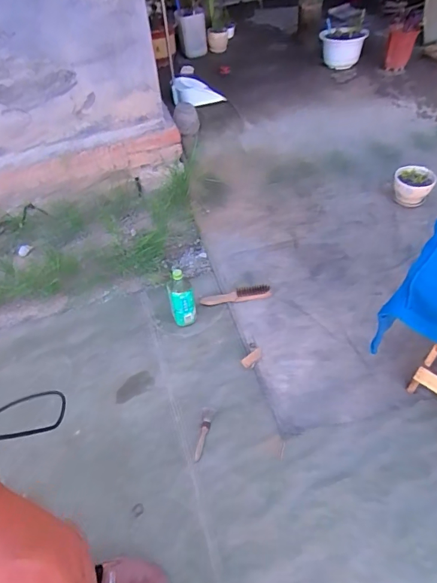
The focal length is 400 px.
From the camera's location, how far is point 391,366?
1209mm

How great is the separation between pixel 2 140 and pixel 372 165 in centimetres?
157.6

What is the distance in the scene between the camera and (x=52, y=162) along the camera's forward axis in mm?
1812

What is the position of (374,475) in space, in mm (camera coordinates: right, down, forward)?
(396, 467, 1020)

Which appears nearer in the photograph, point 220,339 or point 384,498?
point 384,498

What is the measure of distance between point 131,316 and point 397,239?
1014 mm

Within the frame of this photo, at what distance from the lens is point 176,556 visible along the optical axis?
3.168 ft

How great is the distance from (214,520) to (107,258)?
3.541 ft

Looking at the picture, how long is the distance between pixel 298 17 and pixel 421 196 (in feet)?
4.651

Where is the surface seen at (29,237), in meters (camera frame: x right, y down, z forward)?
(-0.867, -0.246, 1.845)

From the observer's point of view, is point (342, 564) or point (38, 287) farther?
point (38, 287)

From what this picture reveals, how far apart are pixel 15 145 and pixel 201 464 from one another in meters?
1.539

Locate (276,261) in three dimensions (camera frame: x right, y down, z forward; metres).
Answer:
(0.220, -0.113, 1.530)

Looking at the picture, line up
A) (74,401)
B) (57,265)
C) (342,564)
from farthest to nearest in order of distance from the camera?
(57,265) → (74,401) → (342,564)

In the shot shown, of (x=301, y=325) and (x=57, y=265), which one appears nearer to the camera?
(x=301, y=325)

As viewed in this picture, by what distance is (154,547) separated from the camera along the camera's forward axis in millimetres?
988

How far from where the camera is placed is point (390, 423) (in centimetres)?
110.5

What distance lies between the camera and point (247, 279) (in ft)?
4.885

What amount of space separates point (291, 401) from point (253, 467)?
21.9 cm

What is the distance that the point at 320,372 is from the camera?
1.228m

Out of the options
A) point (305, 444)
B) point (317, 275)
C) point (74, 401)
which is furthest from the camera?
point (317, 275)

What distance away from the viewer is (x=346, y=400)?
3.789 feet

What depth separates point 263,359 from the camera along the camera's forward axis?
126.7 centimetres
